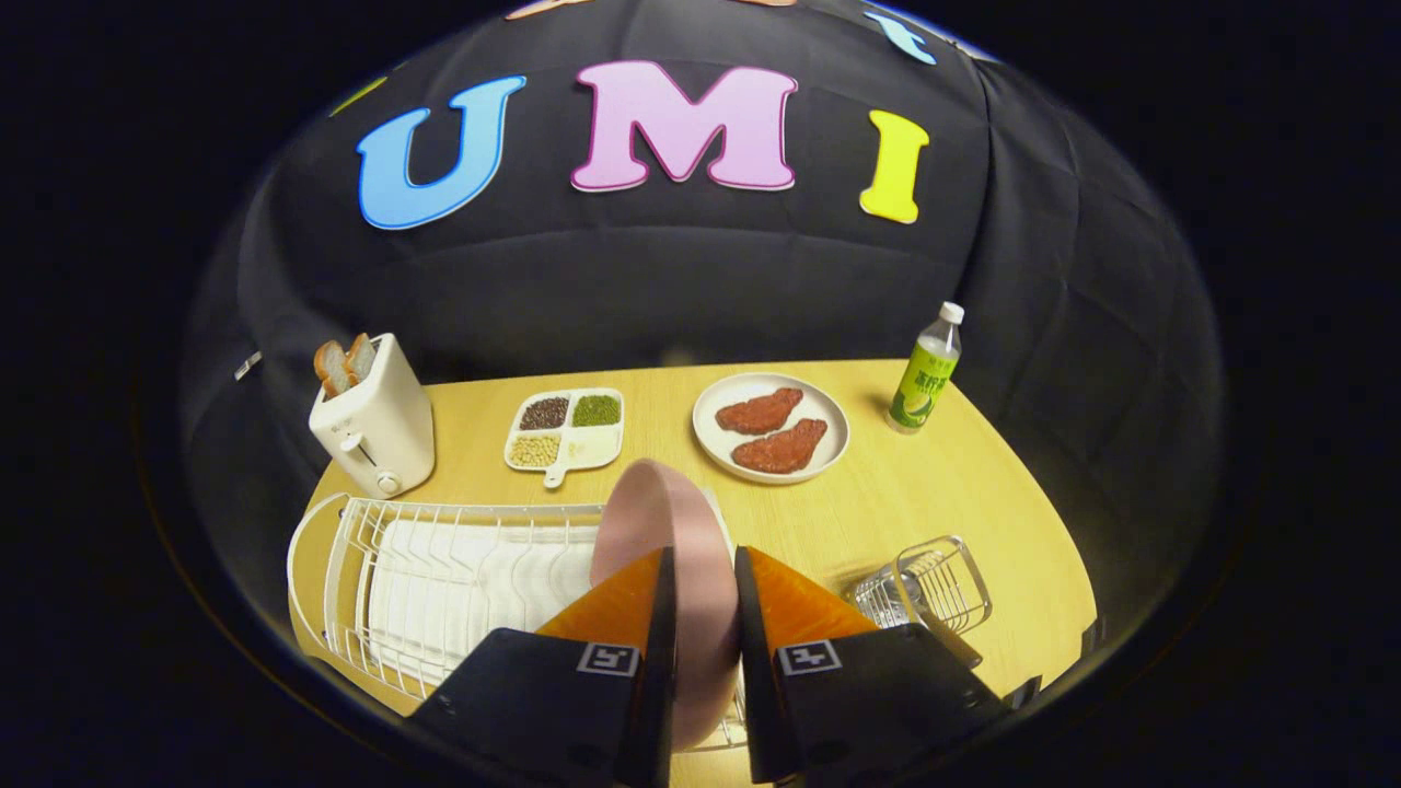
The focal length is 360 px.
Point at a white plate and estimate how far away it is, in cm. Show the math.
Position in the image: (751, 384)
Opposite edges: (694, 429), (848, 429)
Span in the image = 848 − 694 = 154 px
Real span ≈ 19.4 cm
Depth = focal length × real span / span in the image = 360 × 19.4 / 154 = 45.4 cm
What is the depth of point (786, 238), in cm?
50.9
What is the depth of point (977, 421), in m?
0.486
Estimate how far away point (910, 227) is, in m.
0.546
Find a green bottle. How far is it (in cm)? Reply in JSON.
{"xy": [936, 346], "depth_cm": 36.9}
